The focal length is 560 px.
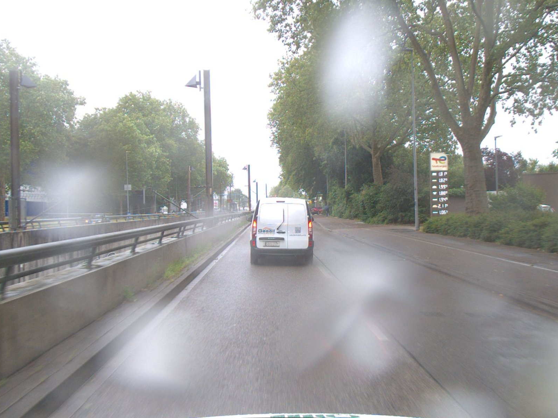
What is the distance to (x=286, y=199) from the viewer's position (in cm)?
1476

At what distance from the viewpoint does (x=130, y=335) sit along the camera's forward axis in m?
6.44

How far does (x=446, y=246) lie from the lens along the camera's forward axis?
2001cm

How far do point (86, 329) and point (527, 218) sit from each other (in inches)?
808

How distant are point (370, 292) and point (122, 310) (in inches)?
187

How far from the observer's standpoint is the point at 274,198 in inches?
582

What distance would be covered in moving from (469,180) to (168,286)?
20.4m

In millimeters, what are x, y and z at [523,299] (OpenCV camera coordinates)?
(4246, 1492, 9743)

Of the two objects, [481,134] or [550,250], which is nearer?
[550,250]

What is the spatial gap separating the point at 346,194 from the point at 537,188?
126ft

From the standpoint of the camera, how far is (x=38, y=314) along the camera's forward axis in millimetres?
5130

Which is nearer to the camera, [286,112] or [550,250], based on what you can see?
[550,250]

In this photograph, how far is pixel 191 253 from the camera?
15380 mm

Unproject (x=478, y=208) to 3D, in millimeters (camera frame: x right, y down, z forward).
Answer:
(9462, -18, 26621)

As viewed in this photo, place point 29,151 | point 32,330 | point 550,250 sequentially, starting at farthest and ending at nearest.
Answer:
point 29,151, point 550,250, point 32,330

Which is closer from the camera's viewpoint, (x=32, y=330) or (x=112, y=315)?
(x=32, y=330)

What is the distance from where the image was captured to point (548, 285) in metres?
10.5

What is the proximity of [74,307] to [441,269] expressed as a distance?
10472 mm

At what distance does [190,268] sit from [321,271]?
3.35 metres

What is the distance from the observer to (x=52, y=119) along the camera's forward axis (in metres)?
67.3

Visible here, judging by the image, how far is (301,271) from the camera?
47.4 ft

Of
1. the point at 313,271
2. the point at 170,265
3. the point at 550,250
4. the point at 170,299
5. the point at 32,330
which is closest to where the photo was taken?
the point at 32,330

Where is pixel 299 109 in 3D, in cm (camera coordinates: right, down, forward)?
(164, -782, 4622)
